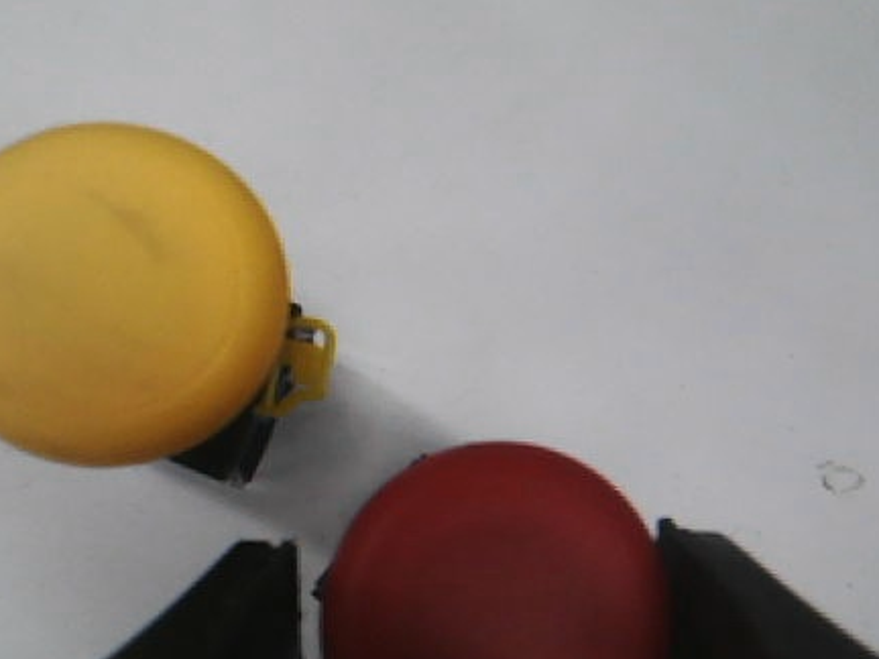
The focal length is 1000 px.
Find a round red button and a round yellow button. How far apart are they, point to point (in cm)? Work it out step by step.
Round red button: at (493, 621), depth ≈ 10.5 cm
Round yellow button: at (106, 291), depth ≈ 10.6 cm
Gap across the image ≈ 5.4 cm
Depth gap = 10.6 - 10.5 = 0.1 cm
Straight-line distance = sqrt(gap across the image^2 + depth gap^2) = sqrt(5.4^2 + 0.1^2) = 5.4 cm
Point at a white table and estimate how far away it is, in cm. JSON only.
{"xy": [674, 175], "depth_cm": 20.1}
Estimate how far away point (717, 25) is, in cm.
20.7
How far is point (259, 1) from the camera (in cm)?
19.3
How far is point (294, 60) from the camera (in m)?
0.192
